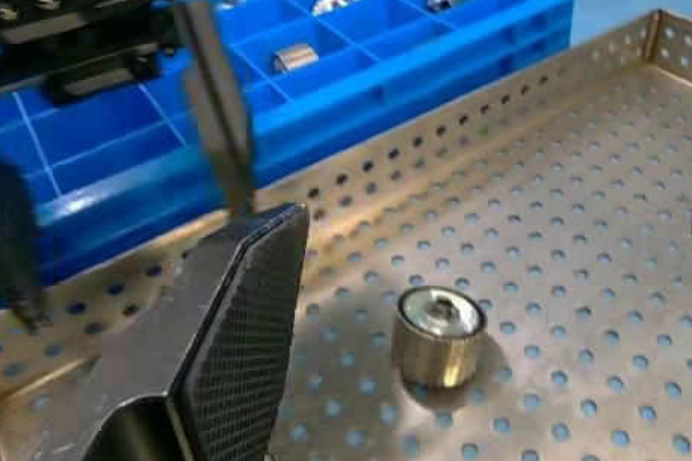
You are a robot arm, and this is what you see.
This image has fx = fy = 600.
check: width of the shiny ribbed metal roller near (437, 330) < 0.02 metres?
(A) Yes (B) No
B
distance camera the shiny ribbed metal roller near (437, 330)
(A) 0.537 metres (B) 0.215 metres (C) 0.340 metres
B
